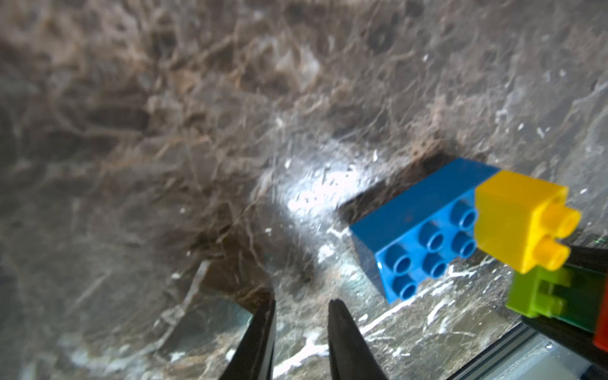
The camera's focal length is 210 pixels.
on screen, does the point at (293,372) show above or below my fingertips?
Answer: below
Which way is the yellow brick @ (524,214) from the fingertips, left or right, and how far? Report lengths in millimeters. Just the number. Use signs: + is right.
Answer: +75
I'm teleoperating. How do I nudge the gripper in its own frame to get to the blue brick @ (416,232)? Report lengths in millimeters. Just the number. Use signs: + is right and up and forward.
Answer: +45, +36, +5
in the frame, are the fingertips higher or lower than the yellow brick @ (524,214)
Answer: lower
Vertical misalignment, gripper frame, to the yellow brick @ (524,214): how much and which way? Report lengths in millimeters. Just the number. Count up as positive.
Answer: +49
